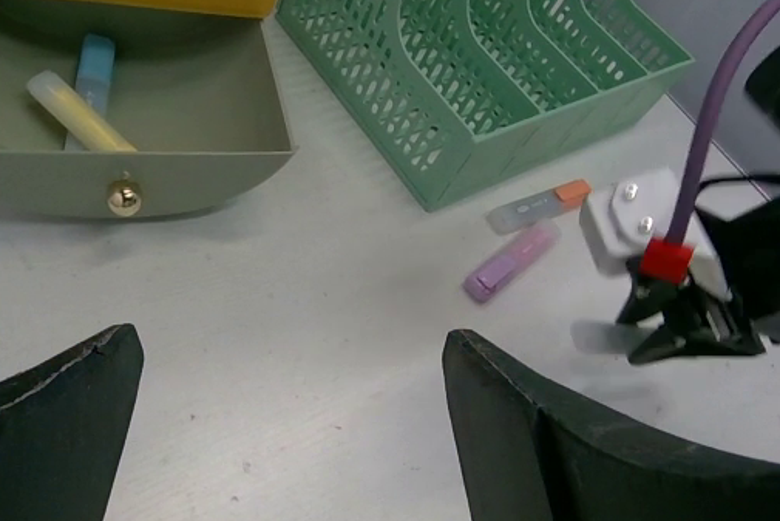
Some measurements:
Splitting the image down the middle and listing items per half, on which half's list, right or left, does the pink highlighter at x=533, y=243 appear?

right

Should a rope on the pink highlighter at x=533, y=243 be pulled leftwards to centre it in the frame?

yes

